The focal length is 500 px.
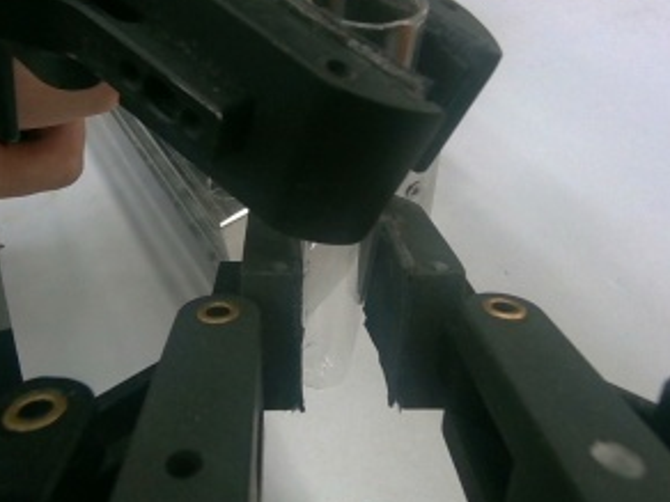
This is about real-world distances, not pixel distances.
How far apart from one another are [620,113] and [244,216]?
24.8cm

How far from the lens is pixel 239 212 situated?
170 mm

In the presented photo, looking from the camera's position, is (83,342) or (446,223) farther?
(446,223)

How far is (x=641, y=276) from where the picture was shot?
23.1 cm

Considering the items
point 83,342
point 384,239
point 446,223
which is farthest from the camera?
point 446,223

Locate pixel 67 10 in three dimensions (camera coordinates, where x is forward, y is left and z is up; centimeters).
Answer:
(7.0, 4.0, 3.6)

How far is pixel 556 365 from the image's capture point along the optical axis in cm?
6.6

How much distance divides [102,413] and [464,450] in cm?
5.3

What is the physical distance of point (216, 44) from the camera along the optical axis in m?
0.070

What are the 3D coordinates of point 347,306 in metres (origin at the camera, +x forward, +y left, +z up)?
(0.099, -0.002, -0.011)

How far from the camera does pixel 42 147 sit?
0.430 feet

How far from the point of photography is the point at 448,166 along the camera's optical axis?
0.926 feet

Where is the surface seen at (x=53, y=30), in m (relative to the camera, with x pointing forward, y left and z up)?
(0.072, 0.043, 0.034)

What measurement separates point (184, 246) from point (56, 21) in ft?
0.626

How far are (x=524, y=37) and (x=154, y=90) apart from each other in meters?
0.351

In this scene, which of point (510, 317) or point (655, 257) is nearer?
point (510, 317)

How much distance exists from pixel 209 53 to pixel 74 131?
0.294 feet

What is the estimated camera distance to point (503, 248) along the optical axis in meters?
0.245

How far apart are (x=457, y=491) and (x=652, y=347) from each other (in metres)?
0.100

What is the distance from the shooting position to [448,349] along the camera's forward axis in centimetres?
8.2

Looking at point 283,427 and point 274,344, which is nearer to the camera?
point 274,344

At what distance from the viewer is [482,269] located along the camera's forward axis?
9.35 inches

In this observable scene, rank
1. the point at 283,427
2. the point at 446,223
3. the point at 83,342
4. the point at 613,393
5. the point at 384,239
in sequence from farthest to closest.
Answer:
the point at 446,223
the point at 83,342
the point at 283,427
the point at 384,239
the point at 613,393
